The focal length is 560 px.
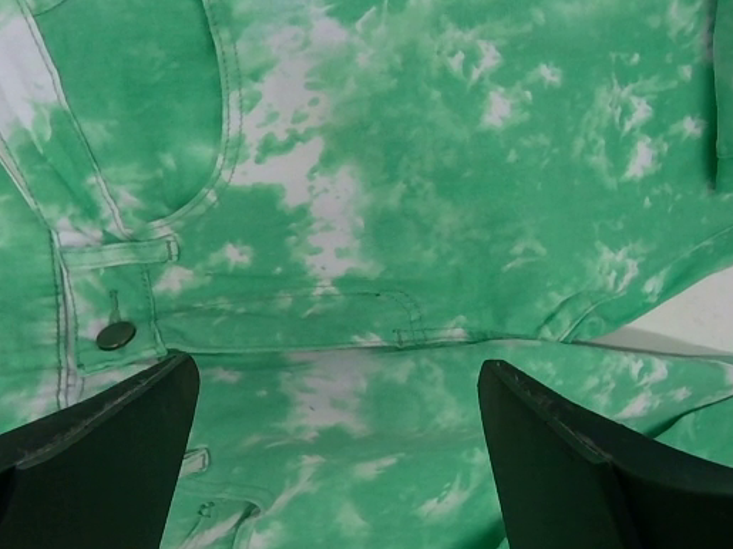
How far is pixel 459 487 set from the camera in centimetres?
34.3

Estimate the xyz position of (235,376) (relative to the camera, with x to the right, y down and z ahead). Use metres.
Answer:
(-0.064, 0.050, 0.270)

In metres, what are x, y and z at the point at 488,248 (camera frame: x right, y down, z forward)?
(0.067, -0.014, 0.308)

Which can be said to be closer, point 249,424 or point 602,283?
point 249,424

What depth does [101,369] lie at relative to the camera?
276 millimetres

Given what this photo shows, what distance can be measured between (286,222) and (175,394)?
0.512 ft

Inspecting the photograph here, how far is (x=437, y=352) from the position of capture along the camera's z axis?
30.3 cm

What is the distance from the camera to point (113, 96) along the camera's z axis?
9.79 inches

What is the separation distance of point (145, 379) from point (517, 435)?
81 millimetres

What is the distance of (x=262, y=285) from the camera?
0.938 ft

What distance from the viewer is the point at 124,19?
0.25 metres

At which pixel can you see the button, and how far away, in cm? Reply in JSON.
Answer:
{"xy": [117, 334], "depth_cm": 27.1}

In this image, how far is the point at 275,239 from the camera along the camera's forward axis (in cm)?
28.0

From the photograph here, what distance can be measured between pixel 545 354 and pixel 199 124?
0.22 metres

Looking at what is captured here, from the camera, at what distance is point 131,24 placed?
247 mm

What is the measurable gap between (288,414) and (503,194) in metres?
0.16

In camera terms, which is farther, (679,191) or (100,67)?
(679,191)

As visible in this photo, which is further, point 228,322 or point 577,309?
point 577,309
